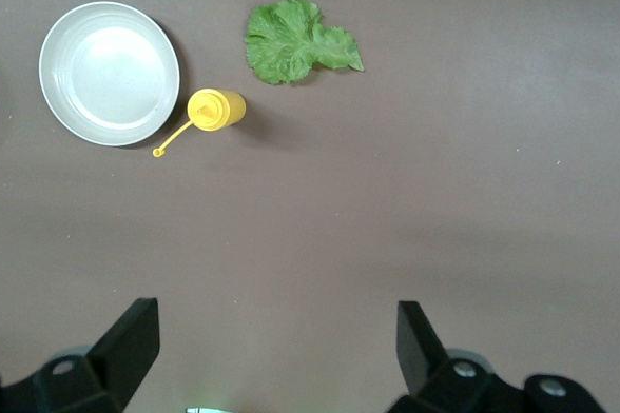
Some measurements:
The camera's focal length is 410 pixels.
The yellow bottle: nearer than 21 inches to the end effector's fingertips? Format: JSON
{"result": true}
